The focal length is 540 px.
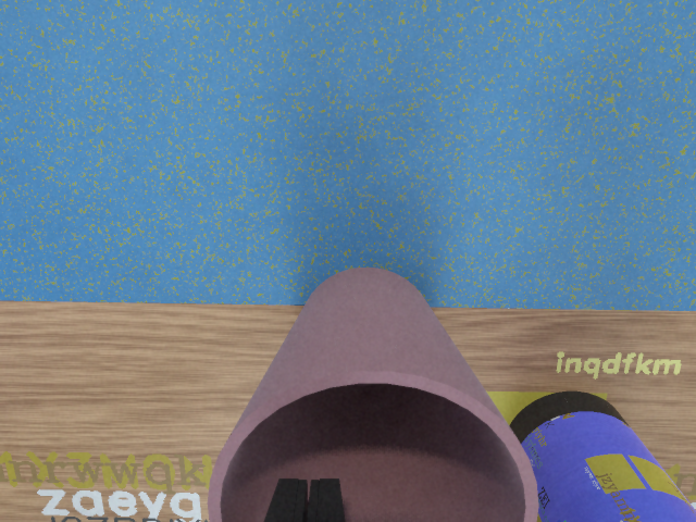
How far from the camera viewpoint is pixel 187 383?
0.231 meters

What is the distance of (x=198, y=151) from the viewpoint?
7.86 inches

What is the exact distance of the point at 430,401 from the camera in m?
0.197

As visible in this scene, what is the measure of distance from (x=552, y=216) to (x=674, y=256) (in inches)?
2.01

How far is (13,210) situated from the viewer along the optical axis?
208 mm

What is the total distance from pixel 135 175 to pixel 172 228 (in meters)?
0.024

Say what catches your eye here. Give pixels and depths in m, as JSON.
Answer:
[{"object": "cup", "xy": [374, 425], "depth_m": 0.203}]

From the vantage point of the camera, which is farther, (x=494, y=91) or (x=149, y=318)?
(x=149, y=318)

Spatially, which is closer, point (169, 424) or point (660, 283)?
point (660, 283)

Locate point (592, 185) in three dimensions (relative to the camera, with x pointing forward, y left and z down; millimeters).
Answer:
(201, -91, -28)

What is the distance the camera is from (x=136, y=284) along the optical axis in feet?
0.712

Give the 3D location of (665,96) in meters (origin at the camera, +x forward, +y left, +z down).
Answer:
(0.191, -0.112, -0.058)

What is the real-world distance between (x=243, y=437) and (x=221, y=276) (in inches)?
4.11

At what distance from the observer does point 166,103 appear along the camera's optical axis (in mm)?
194

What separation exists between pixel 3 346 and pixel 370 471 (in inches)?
6.38

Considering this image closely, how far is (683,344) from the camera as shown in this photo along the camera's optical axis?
22.1 centimetres

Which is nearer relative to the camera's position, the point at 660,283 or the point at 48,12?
the point at 48,12

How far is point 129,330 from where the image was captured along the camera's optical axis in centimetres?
22.3
